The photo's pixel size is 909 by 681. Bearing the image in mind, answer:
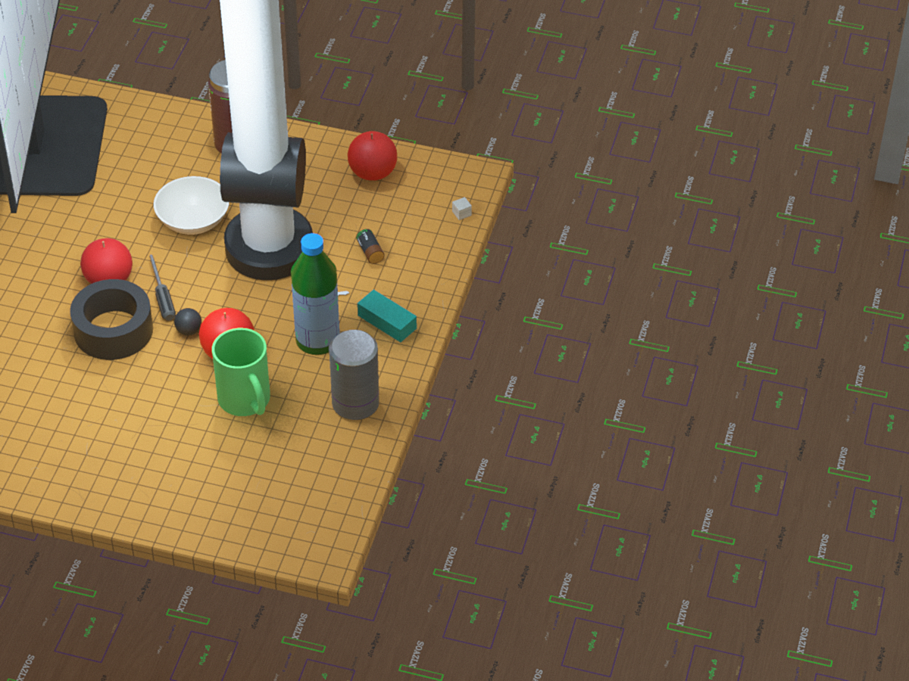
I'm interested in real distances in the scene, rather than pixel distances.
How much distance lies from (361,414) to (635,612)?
1.096 m

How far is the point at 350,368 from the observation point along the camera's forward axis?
10.140 feet

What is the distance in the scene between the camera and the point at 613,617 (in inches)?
160.57

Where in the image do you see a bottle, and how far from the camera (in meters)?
[314, 297], 3.170 meters

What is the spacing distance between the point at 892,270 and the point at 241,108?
193.3cm

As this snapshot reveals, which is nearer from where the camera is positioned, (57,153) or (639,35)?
(57,153)

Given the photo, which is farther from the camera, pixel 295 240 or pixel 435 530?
pixel 435 530

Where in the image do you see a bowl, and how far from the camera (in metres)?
(190, 205), 3.454 metres

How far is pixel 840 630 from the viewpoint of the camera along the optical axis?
159.90 inches

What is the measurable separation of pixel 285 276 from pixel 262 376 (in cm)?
25.5

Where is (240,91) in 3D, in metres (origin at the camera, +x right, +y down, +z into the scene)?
(-0.291, -0.340, 3.116)

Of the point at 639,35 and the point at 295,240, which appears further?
the point at 639,35

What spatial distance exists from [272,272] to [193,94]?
5.740ft

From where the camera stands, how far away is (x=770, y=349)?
4511 millimetres

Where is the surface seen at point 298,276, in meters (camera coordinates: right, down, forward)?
(-0.215, -0.088, 3.157)

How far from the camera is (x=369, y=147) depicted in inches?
135.82

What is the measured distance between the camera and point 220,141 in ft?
11.515

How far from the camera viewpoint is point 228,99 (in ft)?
11.275

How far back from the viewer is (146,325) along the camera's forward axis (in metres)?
3.248
